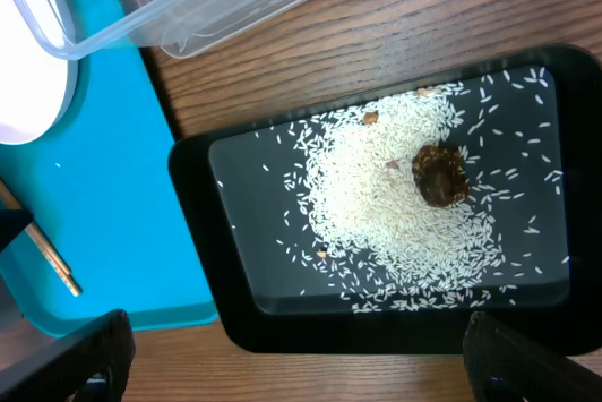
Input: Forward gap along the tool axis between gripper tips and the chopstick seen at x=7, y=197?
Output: 28.6 cm more.
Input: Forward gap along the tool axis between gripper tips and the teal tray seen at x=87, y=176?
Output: 26.0 cm more.
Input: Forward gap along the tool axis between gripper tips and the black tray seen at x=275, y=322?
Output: 18.4 cm more.
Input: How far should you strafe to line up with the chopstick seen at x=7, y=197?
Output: 31.7 cm left or so.
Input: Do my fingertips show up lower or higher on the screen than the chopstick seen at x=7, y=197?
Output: The fingertips are lower in the camera image.
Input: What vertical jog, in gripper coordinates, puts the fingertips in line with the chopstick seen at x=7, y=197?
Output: For the arm to point straight at the chopstick seen at x=7, y=197, its up/down shift in the gripper's frame is 9.4 cm down.
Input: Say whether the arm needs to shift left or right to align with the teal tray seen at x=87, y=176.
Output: Left, as far as I can tell.
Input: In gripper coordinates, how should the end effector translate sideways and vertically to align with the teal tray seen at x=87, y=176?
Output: The sideways and vertical offset from the gripper's axis to the teal tray seen at x=87, y=176 is 20.6 cm left and 5.9 cm down.
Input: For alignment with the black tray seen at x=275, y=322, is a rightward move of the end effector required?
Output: no
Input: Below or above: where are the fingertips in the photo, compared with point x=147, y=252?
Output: The fingertips appear below point x=147, y=252 in the photo.
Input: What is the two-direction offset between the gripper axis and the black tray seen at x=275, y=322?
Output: The gripper should go 2.0 cm left and 17.1 cm down.
